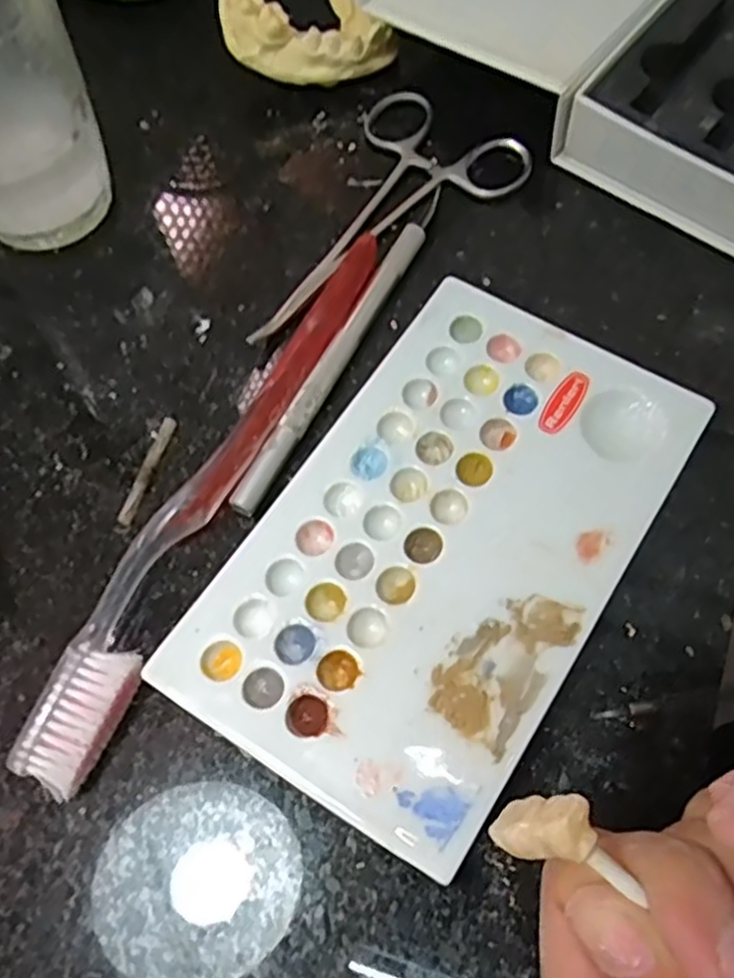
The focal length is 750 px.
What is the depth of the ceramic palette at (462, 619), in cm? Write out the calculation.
Edges: (557, 326), (298, 790)
Physical size parallel to the image plane ≈ 15.0 cm
Size in the image = √((557 − 298)² + (790 − 326)²) = 531 px
Distance from the camera = focal length × physical size / size in the image = 750 × 15.0 / 531 = 21.2 cm
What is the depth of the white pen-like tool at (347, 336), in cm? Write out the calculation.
Edges: (436, 199), (237, 512)
Physical size parallel to the image plane ≈ 11.8 cm
Size in the image = √((436 − 237)² + (512 − 199)²) = 371 px
Distance from the camera = focal length × physical size / size in the image = 750 × 11.8 / 371 = 23.9 cm
